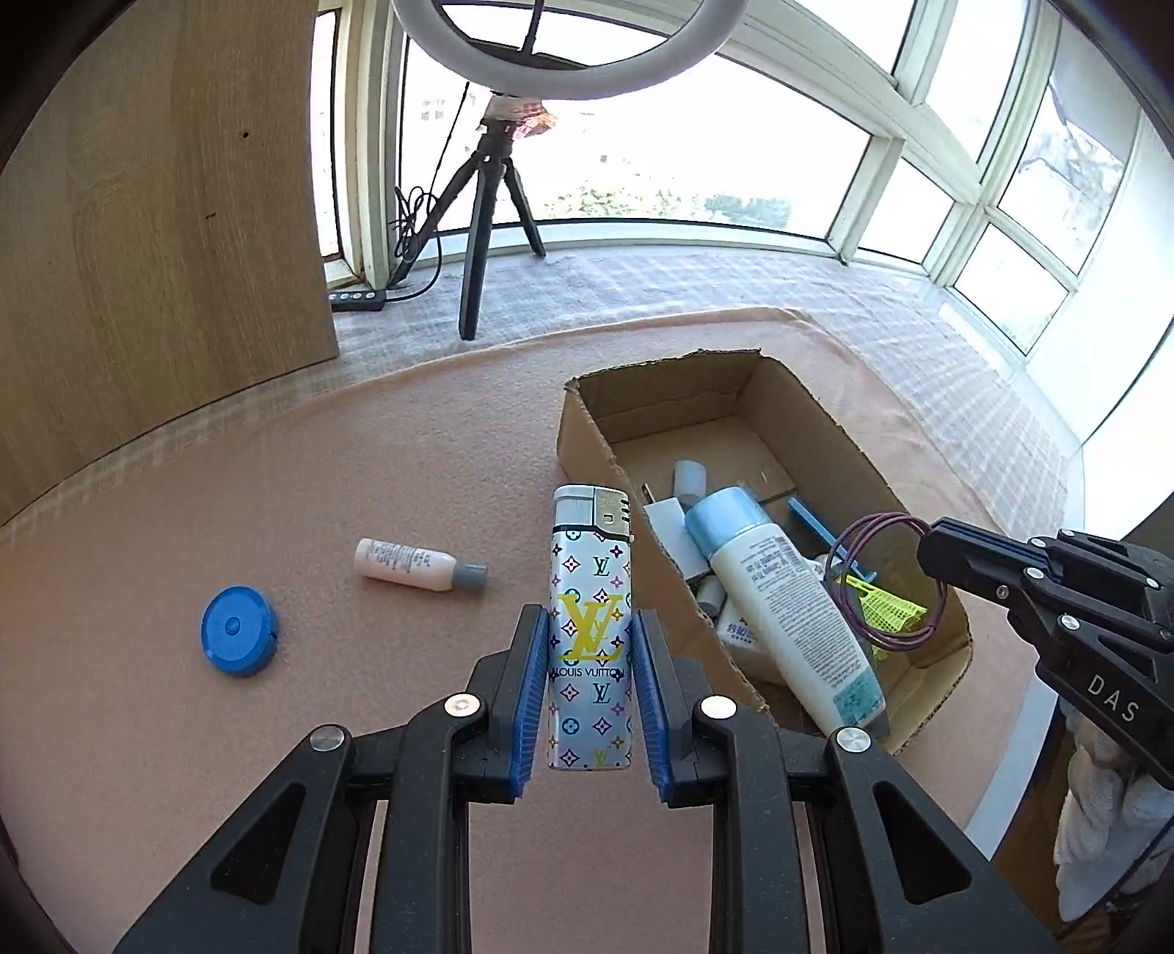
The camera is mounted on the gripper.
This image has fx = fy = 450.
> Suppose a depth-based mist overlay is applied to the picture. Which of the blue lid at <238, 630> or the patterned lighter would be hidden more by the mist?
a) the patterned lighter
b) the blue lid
b
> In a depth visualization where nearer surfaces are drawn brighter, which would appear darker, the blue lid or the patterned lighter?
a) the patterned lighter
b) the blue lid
b
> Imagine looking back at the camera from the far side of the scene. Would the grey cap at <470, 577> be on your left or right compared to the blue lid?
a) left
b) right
a
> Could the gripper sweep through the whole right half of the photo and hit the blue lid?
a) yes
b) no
b
